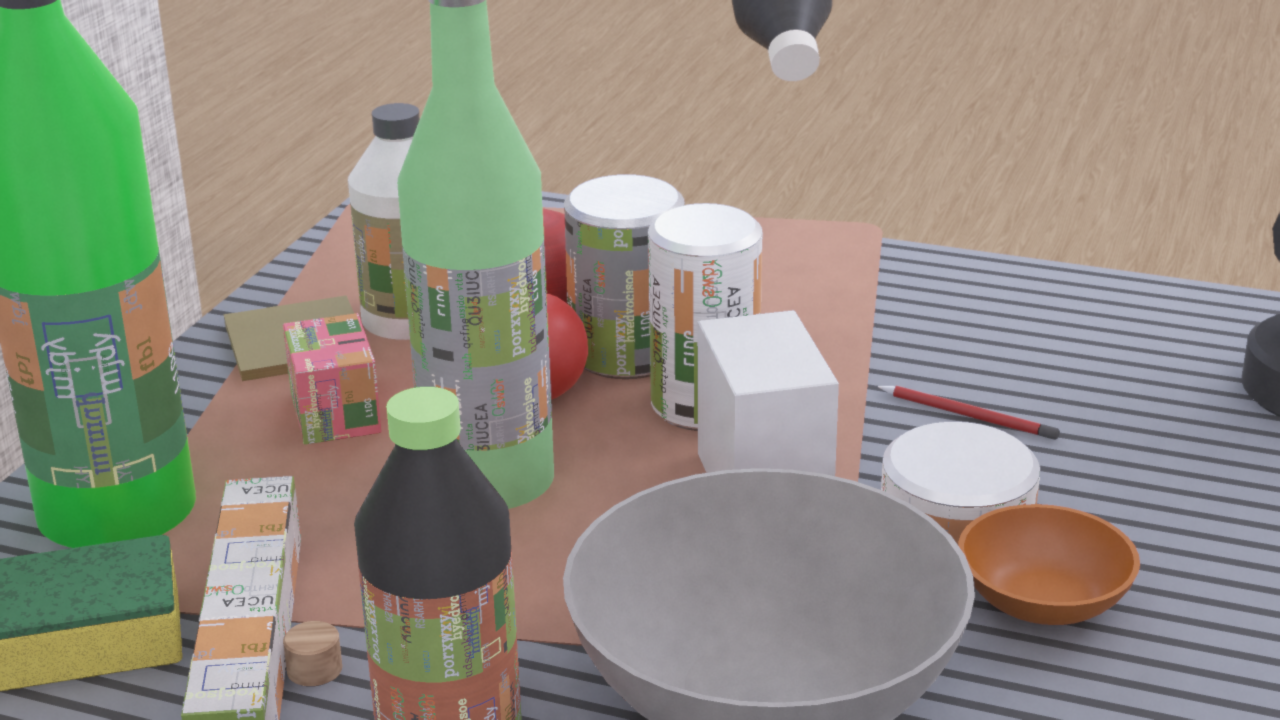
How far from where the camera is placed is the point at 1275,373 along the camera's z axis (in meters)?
1.137

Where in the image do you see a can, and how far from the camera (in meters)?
(614,268), 1.160 meters

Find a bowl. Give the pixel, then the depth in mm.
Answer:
[768,598], 972 mm

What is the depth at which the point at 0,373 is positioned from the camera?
1.405m

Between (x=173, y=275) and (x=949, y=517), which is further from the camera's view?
(x=173, y=275)

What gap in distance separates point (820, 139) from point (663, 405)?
2039 millimetres

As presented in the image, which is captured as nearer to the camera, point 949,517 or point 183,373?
point 949,517

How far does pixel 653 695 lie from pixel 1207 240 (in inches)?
83.57

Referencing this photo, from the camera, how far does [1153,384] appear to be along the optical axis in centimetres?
118.6

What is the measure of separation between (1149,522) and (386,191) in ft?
1.652

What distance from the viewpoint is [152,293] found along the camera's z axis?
100.4 cm

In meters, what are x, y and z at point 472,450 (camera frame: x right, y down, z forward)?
(-0.092, 0.050, 1.051)

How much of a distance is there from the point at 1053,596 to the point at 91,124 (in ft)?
1.769

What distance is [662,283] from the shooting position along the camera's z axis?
1.105m

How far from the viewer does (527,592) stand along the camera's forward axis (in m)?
1.002

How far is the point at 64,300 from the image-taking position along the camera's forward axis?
38.22 inches

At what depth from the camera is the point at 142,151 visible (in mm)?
983

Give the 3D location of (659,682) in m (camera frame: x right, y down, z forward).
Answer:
(0.008, 0.139, 0.826)

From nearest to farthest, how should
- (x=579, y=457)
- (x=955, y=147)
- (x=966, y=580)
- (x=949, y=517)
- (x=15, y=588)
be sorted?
(x=966, y=580)
(x=15, y=588)
(x=949, y=517)
(x=579, y=457)
(x=955, y=147)
